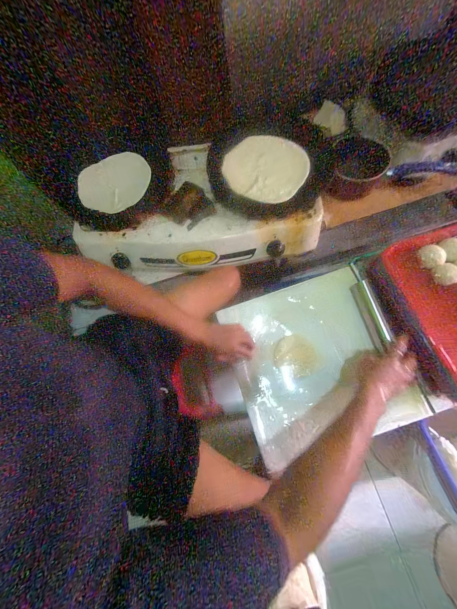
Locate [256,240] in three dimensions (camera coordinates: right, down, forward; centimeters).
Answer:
(7.6, -17.4, 60.1)

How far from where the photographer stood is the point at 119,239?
24.16 inches

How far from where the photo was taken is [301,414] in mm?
511

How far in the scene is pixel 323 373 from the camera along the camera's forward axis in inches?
20.63

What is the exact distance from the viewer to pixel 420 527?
755 mm

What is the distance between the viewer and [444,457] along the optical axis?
566 millimetres

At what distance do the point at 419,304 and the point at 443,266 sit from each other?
0.097m

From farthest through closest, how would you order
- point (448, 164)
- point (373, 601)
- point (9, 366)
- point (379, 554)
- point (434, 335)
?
point (379, 554), point (373, 601), point (448, 164), point (434, 335), point (9, 366)

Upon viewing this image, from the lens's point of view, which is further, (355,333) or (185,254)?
(185,254)

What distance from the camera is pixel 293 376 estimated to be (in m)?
0.543

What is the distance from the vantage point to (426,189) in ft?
2.030

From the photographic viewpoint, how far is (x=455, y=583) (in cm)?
60.9

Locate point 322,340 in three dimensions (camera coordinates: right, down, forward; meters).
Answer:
(0.237, 0.089, 0.559)

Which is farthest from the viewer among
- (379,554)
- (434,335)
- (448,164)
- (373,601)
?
(379,554)

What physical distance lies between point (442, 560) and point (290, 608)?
61.5cm

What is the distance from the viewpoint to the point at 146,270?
667mm

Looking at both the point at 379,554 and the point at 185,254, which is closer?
the point at 185,254

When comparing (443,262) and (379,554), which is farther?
(379,554)

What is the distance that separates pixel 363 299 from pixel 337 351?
0.481 feet

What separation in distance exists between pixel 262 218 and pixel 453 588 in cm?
112.0

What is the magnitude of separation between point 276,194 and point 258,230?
0.337 feet

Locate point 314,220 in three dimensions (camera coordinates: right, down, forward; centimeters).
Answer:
(22.8, -22.3, 58.6)

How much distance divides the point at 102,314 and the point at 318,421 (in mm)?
496
